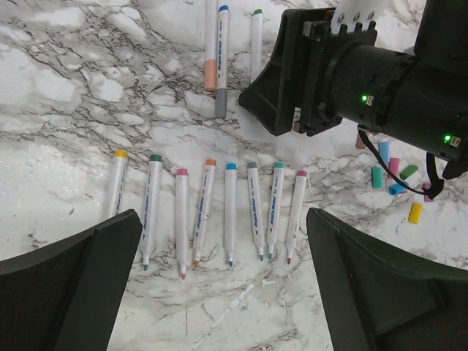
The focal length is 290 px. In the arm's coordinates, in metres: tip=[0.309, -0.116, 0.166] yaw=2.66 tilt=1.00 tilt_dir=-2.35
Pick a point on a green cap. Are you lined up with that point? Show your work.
Green cap: pixel (156, 157)
Where the gripper would land, going straight down: (165, 206)
Gap right in the image ≈ -0.010 m
Gap up in the image ≈ 0.048 m
Image right, in the arm's axes = (cos(yaw), sin(yaw)) = (cos(2.66), sin(2.66)) = (-0.886, 0.463)
Image up, in the arm's axes = (-sin(yaw), cos(yaw)) = (-0.463, -0.886)
Move = gap right × image right + gap up × image up = -0.010 × (-0.886, 0.463) + 0.048 × (-0.463, -0.886) = (-0.013, -0.047) m
New position = tip + move = (0.309, -0.116) + (-0.013, -0.047) = (0.296, -0.163) m
Length of the move = √((-0.013)² + (-0.047)²) = 0.049 m
Lined up (within 0.02 m)? 0.049 ≥ 0.02, so no
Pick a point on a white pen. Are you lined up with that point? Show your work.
White pen: pixel (301, 179)
Where the gripper would land, going straight down: (165, 206)
Gap right in the image ≈ 0.160 m
Gap up in the image ≈ 0.029 m
Image right, in the arm's axes = (cos(yaw), sin(yaw)) = (cos(2.66), sin(2.66)) = (-0.886, 0.463)
Image up, in the arm's axes = (-sin(yaw), cos(yaw)) = (-0.463, -0.886)
Move = gap right × image right + gap up × image up = 0.160 × (-0.886, 0.463) + 0.029 × (-0.463, -0.886) = (-0.155, 0.048) m
New position = tip + move = (0.309, -0.116) + (-0.155, 0.048) = (0.154, -0.068) m
Length of the move = √((-0.155)² + 0.048²) = 0.162 m
Lined up (within 0.02 m)? 0.162 ≥ 0.02, so no
